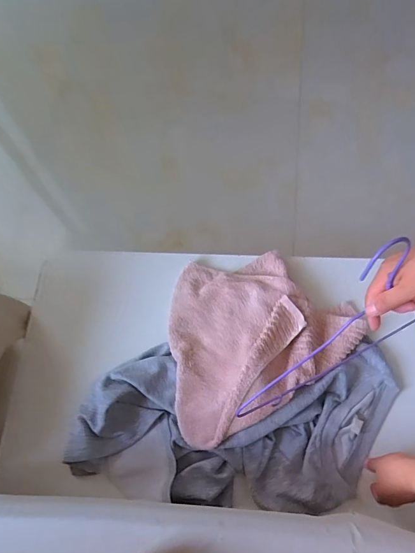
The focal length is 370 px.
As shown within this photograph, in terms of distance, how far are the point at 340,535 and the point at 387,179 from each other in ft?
5.130

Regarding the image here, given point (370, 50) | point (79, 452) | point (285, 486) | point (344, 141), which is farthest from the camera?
point (370, 50)

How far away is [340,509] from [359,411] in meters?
0.155

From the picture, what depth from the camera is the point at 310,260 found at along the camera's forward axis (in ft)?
2.322

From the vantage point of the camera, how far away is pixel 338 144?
1516mm

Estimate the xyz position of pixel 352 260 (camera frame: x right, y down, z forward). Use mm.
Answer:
(286, -24, 702)

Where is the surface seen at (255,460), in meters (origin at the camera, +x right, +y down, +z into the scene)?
(0.076, 0.284, 0.517)

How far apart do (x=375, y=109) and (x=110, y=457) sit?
65.66 inches

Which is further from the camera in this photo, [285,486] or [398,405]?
[398,405]

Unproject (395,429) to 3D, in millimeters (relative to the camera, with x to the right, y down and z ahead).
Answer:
(310, 251, 534)

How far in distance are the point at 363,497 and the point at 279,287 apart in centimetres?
36.5

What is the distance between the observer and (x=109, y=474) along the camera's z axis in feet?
1.756

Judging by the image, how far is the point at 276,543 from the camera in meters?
0.318

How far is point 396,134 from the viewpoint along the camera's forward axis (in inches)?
63.43

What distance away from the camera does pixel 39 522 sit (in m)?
0.353

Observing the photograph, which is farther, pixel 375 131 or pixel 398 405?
pixel 375 131

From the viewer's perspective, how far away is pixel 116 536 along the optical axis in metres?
0.335

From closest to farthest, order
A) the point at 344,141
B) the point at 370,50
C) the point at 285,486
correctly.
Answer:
1. the point at 285,486
2. the point at 344,141
3. the point at 370,50

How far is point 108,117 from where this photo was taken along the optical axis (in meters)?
1.694

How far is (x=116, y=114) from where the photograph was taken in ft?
5.540

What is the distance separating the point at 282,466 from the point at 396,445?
0.629ft

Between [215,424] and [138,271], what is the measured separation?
0.351 metres
